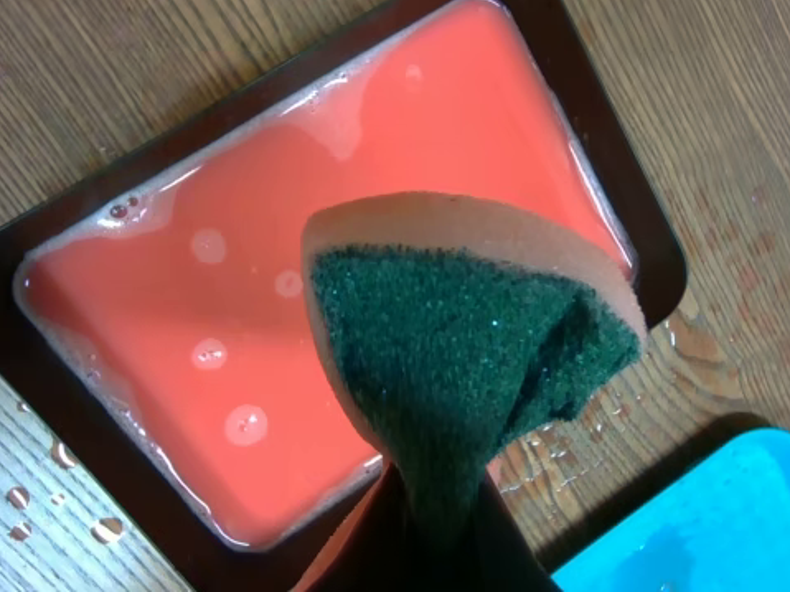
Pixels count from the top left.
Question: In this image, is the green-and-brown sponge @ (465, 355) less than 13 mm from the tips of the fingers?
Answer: No.

